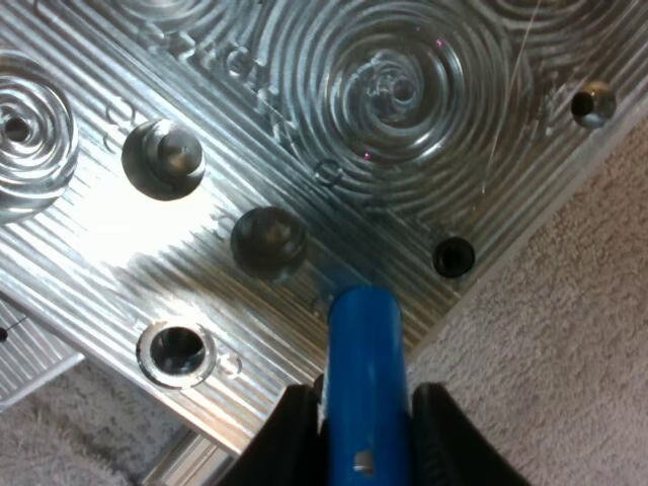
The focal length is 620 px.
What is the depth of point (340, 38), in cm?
13.8
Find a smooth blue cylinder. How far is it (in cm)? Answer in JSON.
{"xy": [368, 409], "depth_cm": 10.2}
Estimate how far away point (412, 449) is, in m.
0.10
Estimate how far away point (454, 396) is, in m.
0.23
